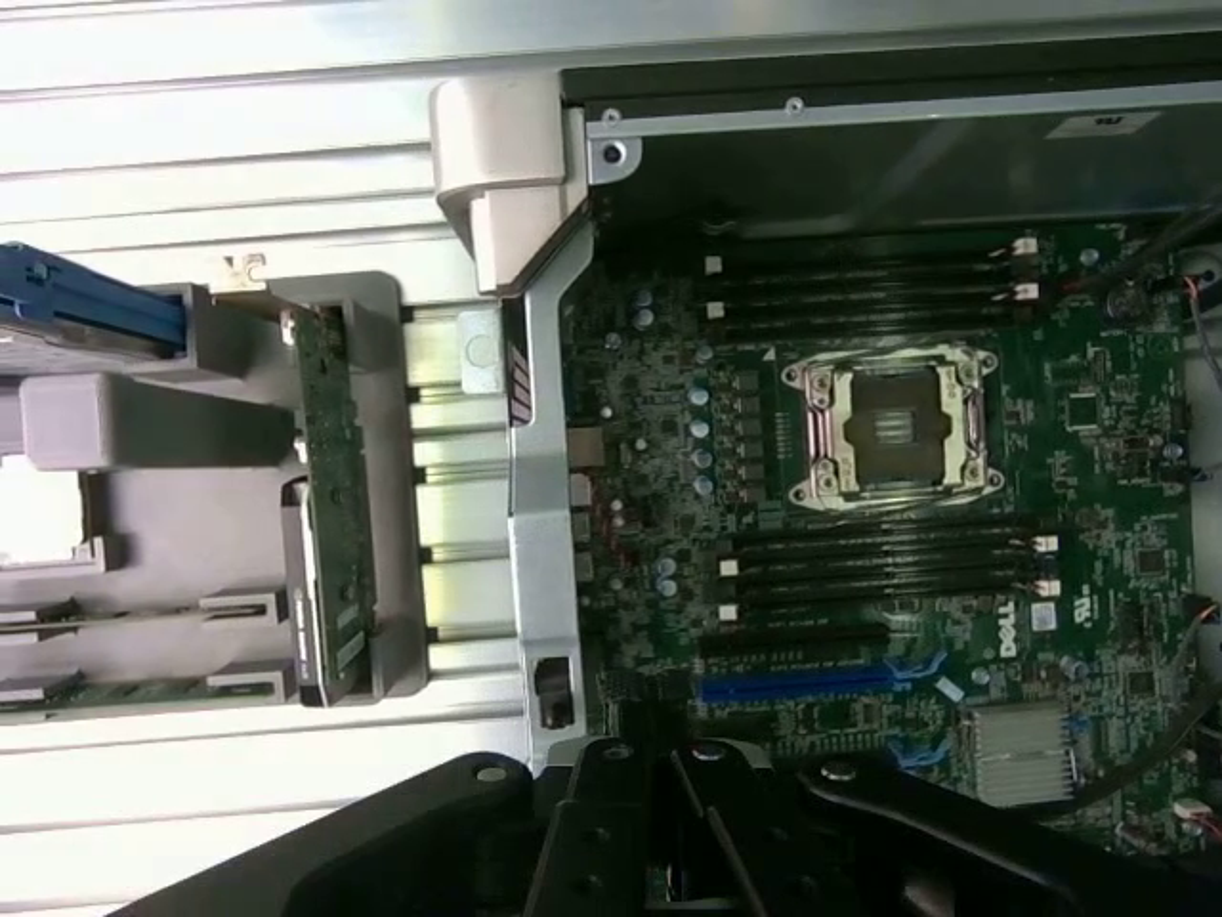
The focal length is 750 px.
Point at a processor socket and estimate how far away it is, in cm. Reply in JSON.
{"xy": [892, 415], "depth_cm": 35.3}
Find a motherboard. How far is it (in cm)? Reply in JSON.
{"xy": [881, 482], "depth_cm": 35.4}
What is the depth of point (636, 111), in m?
0.204
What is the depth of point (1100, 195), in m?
0.322
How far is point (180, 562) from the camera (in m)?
0.360
